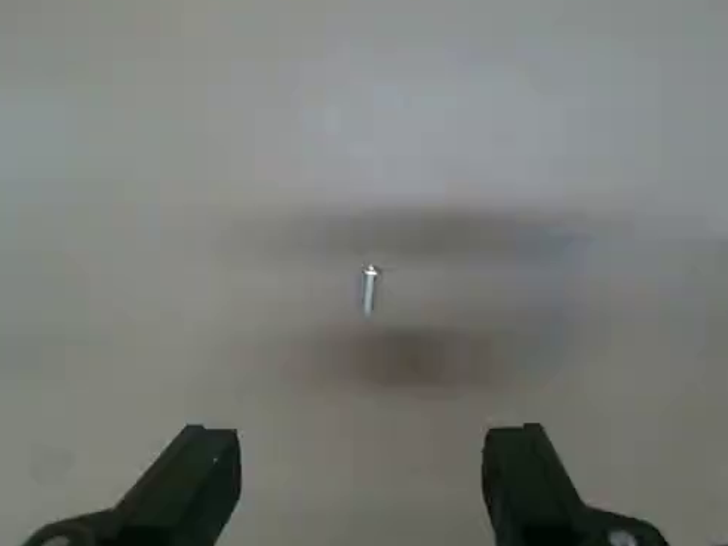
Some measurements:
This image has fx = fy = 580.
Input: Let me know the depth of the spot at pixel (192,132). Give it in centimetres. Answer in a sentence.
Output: Its depth is about 35 centimetres.
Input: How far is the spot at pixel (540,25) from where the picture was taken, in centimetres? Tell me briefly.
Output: Depth: 32 centimetres.
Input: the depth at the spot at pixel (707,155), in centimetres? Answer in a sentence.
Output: It's roughly 32 centimetres from the lens.
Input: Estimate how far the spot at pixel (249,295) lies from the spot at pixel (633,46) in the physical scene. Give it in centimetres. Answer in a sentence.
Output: They're about 27 centimetres apart.
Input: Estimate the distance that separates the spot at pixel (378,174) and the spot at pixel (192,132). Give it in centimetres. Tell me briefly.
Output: Looks like 12 centimetres.
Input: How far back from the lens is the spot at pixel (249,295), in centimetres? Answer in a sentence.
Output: I'd estimate 37 centimetres.
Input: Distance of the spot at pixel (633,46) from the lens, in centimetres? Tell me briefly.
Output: 32 centimetres from the camera.
